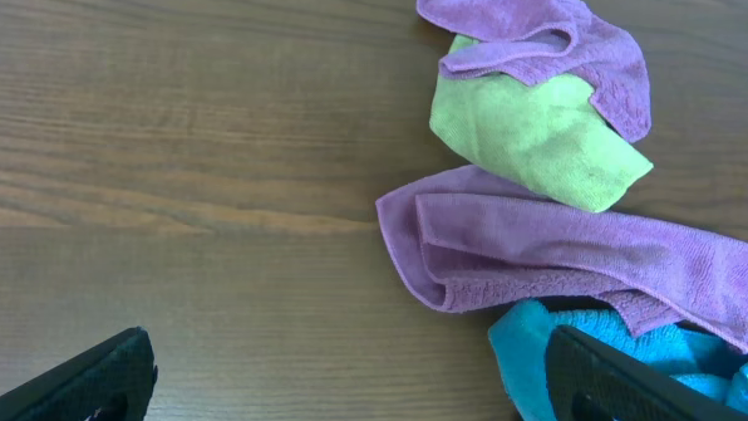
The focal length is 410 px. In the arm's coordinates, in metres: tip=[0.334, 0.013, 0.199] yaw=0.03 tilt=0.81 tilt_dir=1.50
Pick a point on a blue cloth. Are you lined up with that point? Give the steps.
Blue cloth: at (689, 355)
Going straight down, the gripper lands at: (313, 365)
Offset right in the image ≈ 0.269 m
Offset up in the image ≈ 0.009 m
Image right, in the arm's axes = (cos(yaw), sin(yaw)) = (cos(0.03), sin(0.03)) = (1.000, 0.030)
Image up, in the arm's axes = (-sin(yaw), cos(yaw)) = (-0.030, 1.000)
Move = offset right × image right + offset up × image up = 0.269 × (1.000, 0.030) + 0.009 × (-0.030, 1.000) = (0.269, 0.017) m
New position = tip + move = (0.334, 0.013) + (0.269, 0.017) = (0.603, 0.030) m
Length of the move = √(0.269² + 0.017²) = 0.270 m
Lined up (within 0.02 m)? 0.270 ≥ 0.02, so no
